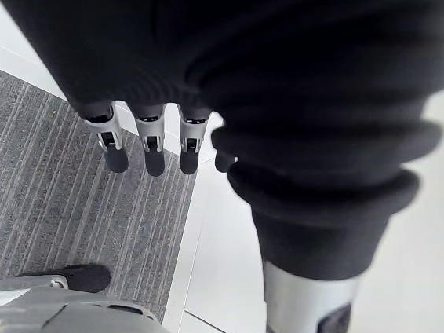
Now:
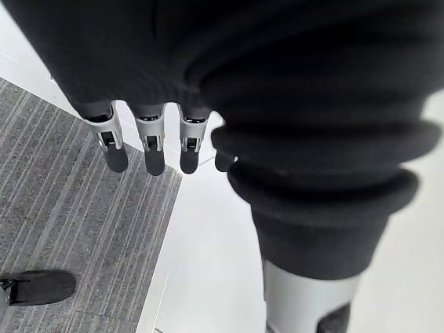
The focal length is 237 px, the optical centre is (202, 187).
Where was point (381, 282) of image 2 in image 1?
[404, 272]
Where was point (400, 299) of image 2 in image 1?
[420, 287]
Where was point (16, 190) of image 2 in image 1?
[49, 192]
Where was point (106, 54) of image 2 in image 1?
on the gripper
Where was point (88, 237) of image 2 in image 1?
[117, 231]
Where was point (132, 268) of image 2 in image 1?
[158, 258]
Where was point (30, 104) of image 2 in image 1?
[53, 106]
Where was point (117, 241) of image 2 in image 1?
[143, 233]
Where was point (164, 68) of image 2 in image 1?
on the gripper
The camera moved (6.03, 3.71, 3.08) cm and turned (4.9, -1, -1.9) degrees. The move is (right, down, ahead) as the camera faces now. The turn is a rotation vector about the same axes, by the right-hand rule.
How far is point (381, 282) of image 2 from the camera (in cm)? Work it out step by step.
Match in image 1: (404, 272)
Lens distortion: small
Without the rotation = (404, 272) rotated by (-4.9, 1, 1.9) degrees = (416, 304)
Parallax in x = 416 − 381 = 35 px
Pixels from centre = 416 − 202 = 214 px
Depth = (focal length × move right − pixels from centre × move ahead) / parallax = (237 × 6.03 − 214 × 3.08) / 35 = (1429.11 − 659.12) / 35 = 769.99 / 35 = 22.0 cm
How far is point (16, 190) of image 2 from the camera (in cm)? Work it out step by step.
Match in image 1: (49, 192)
Lens distortion: small
Without the rotation = (49, 192) rotated by (-4.9, 1, 1.9) degrees = (54, 207)
Parallax in x = 54 − 16 = 38 px
Pixels from centre = 54 − 202 = -148 px
Depth = (focal length × move right − pixels from centre × move ahead) / parallax = (237 × 6.03 − (-148) × 3.08) / 38 = (1429.11 − (-455.84)) / 38 = 1884.95 / 38 = 49.6 cm
